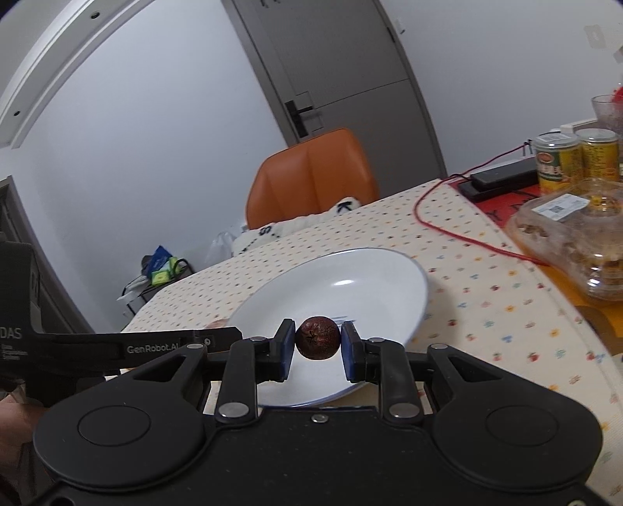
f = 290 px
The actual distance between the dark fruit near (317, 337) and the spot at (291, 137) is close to 1.70 metres.
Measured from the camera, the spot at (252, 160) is 1.70 metres away.
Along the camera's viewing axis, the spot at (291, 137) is 1.64 metres out.
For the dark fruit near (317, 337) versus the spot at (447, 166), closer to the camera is the dark fruit near (317, 337).
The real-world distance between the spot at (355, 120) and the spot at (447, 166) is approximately 0.64 metres.
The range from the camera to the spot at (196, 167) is 1.71 metres.
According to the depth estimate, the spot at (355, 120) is 1.59 metres from the camera.
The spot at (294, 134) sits 1.63 metres from the camera.
